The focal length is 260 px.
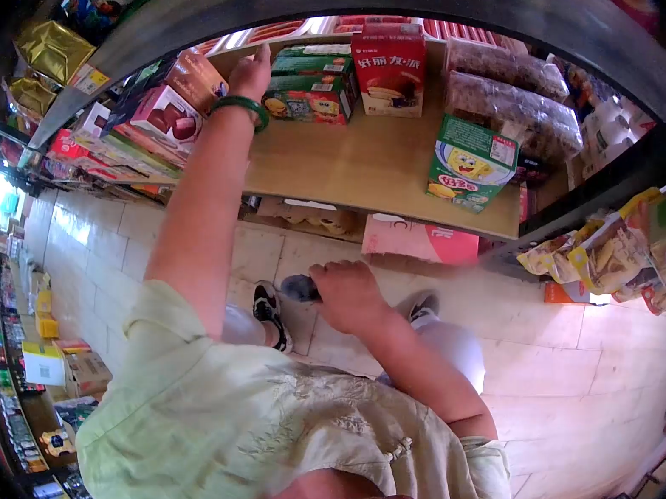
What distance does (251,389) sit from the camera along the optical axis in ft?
0.690

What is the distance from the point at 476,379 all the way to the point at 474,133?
34.5 cm

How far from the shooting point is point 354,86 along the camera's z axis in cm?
39.2

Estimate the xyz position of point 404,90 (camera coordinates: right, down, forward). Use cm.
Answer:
(10.8, -24.5, 33.8)

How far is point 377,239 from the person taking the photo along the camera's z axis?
0.522 m

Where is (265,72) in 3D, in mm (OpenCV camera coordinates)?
(-92, -238, 285)

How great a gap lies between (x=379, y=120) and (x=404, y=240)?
23.6 centimetres

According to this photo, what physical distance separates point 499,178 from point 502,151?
0.033 meters

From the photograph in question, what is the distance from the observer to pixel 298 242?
36.99 inches

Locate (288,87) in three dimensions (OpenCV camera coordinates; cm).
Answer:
(-7.3, -26.3, 36.1)

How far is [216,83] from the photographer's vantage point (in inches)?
14.48

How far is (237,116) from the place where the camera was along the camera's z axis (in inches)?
10.78

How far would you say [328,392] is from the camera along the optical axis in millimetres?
270

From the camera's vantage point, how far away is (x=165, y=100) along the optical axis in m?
0.236

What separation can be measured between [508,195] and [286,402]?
1.398ft

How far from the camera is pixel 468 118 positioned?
23.7cm
